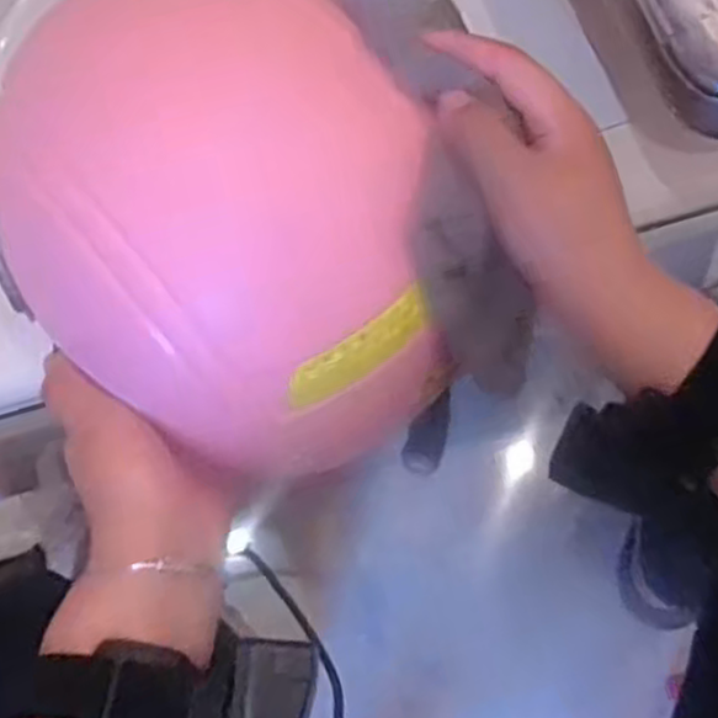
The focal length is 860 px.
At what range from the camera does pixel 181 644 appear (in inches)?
13.79

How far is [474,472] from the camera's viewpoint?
783mm

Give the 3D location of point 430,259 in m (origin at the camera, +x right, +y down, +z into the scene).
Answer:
(0.028, -0.040, 0.329)

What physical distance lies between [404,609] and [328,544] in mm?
81

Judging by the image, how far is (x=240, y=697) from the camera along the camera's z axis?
0.35 meters

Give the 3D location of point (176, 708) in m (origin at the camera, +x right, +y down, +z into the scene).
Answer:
(-0.063, 0.118, 0.340)

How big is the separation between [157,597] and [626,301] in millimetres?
205

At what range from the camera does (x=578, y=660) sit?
0.76m

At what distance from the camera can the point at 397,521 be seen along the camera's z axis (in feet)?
2.56

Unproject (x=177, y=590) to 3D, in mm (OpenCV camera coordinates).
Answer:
(-68, 83, 357)

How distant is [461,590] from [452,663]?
5.4 cm

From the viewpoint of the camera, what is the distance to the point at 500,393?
30.38 inches

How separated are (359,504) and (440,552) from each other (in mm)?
79

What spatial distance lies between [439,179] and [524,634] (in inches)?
21.10

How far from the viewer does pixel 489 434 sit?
780 mm

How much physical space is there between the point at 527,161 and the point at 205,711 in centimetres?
23.1

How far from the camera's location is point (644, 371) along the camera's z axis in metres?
0.32

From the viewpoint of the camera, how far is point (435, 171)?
0.33m
